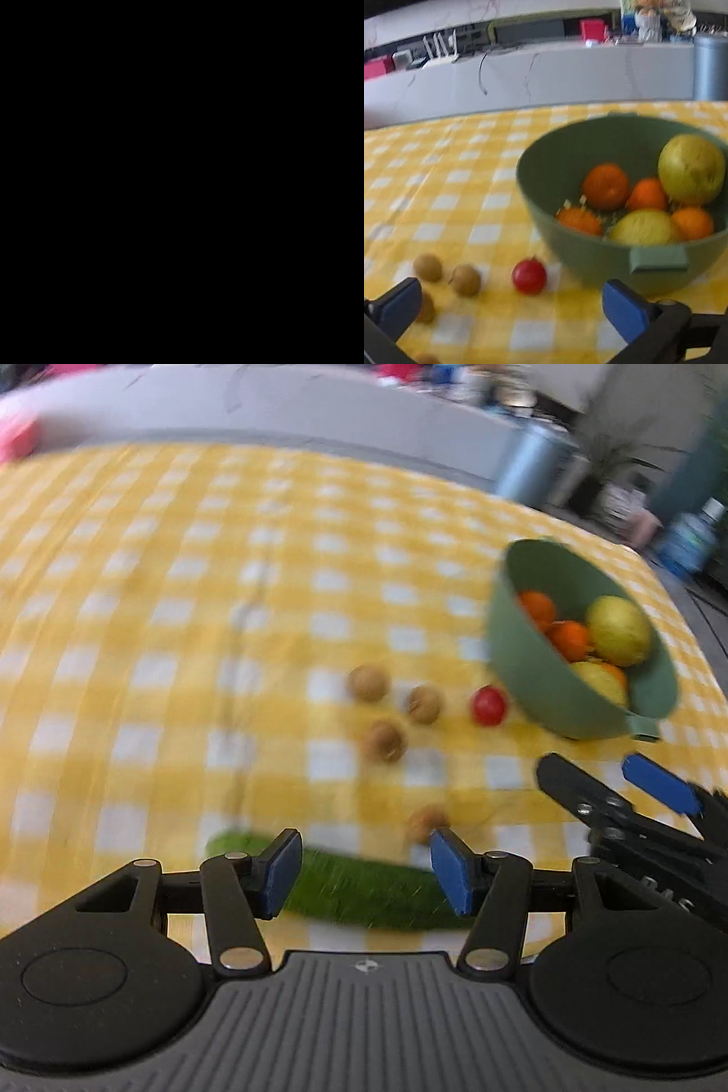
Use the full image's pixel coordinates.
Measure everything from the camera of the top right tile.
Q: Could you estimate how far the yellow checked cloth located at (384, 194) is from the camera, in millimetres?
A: 419 mm.
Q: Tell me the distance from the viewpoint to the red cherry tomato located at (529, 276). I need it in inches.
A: 10.0 in.
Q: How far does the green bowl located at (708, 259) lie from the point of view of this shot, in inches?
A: 7.9 in.
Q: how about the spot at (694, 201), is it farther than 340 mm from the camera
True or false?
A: False.
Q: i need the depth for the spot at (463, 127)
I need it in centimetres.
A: 58.0 cm.
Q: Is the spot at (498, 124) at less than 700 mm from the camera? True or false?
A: True.
